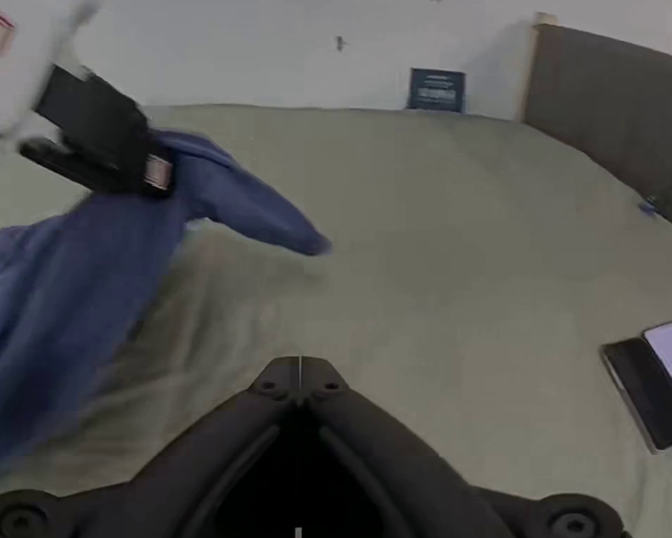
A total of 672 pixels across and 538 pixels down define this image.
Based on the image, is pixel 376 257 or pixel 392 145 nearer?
pixel 376 257

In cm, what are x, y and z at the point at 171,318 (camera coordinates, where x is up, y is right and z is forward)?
(-5.5, -16.6, 38.9)

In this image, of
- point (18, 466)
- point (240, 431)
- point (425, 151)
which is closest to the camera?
point (240, 431)

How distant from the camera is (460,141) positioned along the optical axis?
2.855 feet

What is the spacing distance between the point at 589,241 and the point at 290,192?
0.473 meters

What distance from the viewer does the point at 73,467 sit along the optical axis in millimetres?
249

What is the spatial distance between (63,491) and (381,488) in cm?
29.6

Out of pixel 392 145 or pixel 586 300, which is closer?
pixel 586 300

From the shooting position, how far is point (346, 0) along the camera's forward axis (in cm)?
93.2

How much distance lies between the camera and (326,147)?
78.8 cm

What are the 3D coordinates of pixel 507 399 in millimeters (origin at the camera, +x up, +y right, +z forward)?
(-126, 158, 347)

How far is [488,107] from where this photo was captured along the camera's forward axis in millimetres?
1160

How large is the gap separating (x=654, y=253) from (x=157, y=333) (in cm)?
68.3

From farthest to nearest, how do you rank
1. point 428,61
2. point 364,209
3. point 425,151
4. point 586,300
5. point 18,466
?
point 428,61
point 425,151
point 364,209
point 586,300
point 18,466

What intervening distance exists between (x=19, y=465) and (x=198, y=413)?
16.1 cm

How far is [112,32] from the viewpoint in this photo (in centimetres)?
89.7

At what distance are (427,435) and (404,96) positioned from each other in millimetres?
1041

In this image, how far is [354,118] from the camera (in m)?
0.981

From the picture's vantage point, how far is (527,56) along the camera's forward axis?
40.11 inches

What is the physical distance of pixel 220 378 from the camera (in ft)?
1.122

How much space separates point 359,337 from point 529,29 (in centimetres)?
114.9

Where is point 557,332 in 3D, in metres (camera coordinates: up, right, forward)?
(-0.081, 0.246, 0.411)
